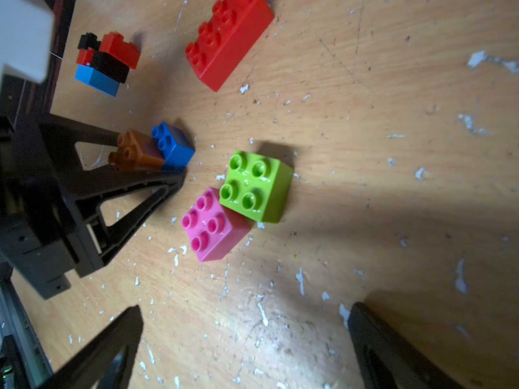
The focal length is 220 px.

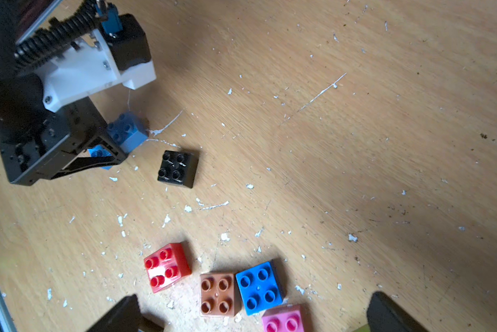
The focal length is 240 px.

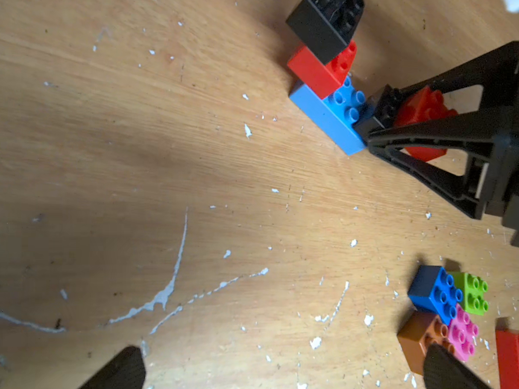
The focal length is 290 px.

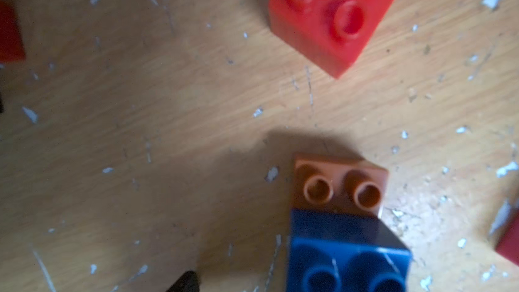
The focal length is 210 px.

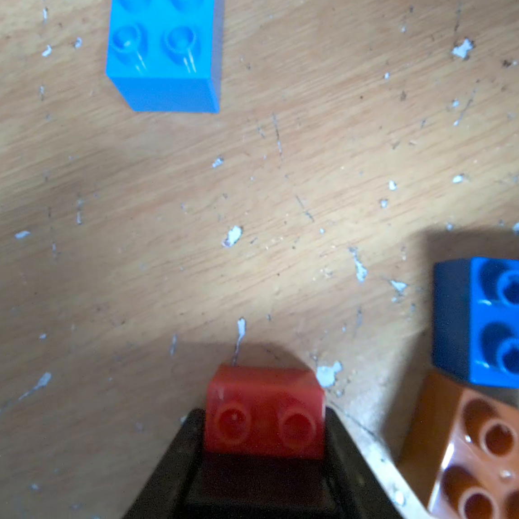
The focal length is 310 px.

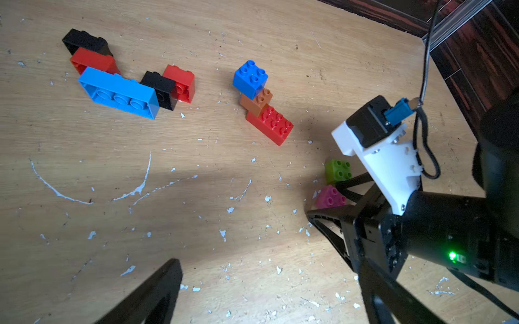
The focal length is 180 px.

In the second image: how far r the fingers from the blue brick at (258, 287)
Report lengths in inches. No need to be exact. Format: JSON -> {"answer_in": 4}
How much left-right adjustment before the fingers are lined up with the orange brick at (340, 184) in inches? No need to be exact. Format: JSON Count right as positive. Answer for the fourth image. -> {"right_in": 1}
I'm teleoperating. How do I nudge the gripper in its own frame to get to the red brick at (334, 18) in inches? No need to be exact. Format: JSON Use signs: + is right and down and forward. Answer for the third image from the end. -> {"right_in": 1, "down_in": -4, "forward_in": 0}
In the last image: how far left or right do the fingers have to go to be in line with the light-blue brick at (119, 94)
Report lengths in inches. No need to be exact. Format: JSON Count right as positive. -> {"right_in": -6}
